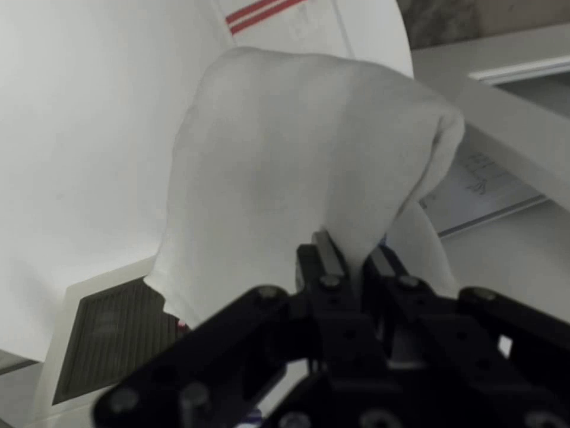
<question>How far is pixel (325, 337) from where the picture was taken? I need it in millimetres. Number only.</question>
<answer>98</answer>
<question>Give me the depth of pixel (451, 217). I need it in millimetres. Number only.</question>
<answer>1127</answer>
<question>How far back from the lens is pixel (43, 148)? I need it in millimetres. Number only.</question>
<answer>634</answer>
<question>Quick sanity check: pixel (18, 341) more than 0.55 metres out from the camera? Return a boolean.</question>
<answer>true</answer>
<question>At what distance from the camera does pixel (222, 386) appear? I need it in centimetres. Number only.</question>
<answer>9.9</answer>
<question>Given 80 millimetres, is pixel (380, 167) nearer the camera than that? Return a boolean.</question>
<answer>false</answer>
